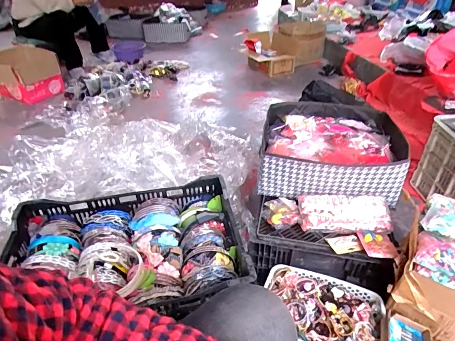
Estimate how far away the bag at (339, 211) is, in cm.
86.2
